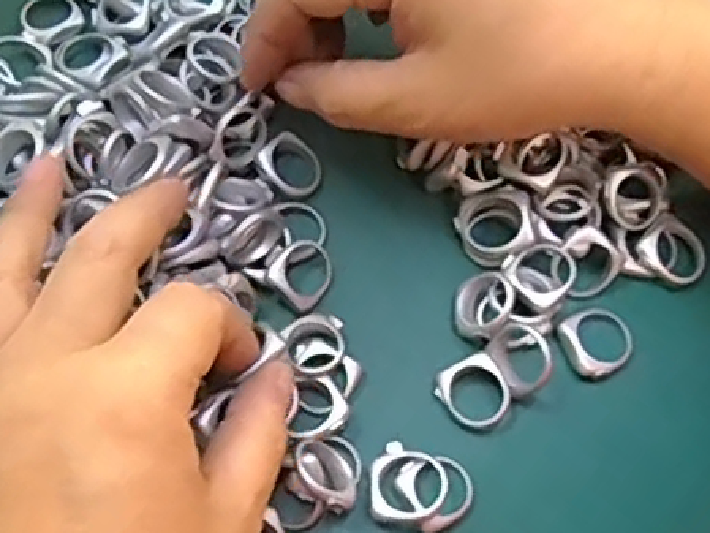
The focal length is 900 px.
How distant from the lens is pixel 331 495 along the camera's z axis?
0.835 feet

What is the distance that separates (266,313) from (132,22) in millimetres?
118

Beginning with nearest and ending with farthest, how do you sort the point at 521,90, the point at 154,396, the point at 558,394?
the point at 154,396 → the point at 521,90 → the point at 558,394

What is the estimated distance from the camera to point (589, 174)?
0.302m

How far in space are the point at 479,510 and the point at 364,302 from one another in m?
0.074

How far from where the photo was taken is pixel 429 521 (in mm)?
263

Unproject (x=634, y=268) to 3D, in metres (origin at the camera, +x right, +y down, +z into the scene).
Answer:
(0.091, 0.001, 0.301)

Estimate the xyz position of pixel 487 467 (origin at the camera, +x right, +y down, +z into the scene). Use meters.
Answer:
(0.040, 0.061, 0.276)

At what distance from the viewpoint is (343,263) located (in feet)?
0.991

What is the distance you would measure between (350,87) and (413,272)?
66 millimetres

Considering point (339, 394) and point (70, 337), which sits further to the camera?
point (339, 394)

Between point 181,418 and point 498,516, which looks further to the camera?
point 498,516

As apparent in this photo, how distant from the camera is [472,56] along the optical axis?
0.252m

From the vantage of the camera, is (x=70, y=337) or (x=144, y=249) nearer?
(x=70, y=337)

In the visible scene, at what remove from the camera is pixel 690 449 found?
28.3 cm

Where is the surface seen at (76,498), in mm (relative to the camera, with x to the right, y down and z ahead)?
(-59, 50, 189)

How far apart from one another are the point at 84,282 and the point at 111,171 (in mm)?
68

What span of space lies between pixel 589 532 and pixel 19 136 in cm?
21.2

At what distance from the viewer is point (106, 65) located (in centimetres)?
31.4

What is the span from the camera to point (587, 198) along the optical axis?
303mm

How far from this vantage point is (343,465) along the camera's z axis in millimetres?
267

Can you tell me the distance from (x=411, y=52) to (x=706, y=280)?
0.413 ft

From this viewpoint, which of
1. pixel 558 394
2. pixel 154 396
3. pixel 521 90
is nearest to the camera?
pixel 154 396
